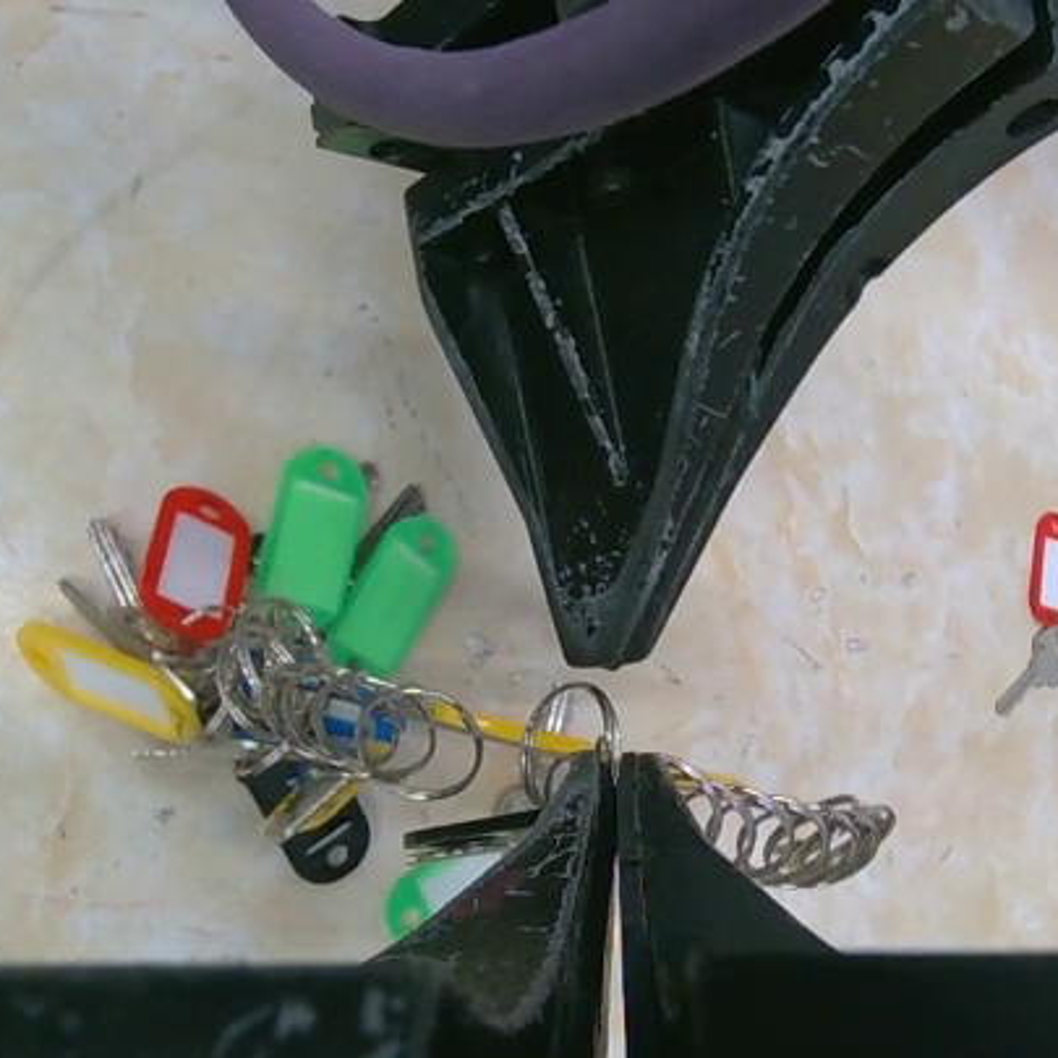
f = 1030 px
Operator: If a robot asked for the leftmost of the green-tagged key near (403, 581) and the red tag near (194, 576) picked the green-tagged key near (403, 581), did it make a mistake?
Robot: yes
Operator: To get the red tag near (194, 576) more centred, should the arm rotate the camera a bit right?
Robot: no
Operator: If a zoomed-in crop is centered on the green-tagged key near (403, 581) and I want it on the yellow tag near (108, 680) instead, which way do I slide the crop, left or right?
Robot: left
